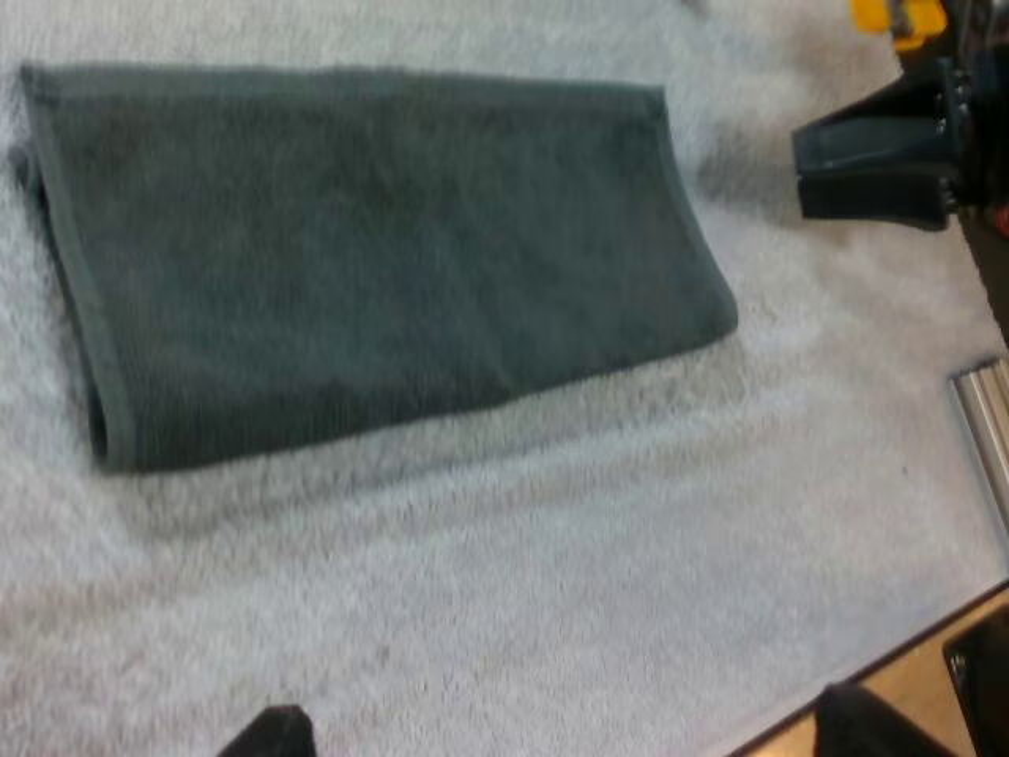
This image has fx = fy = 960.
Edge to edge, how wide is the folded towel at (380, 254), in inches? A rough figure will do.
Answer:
6
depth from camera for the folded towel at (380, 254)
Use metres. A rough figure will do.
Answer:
0.37
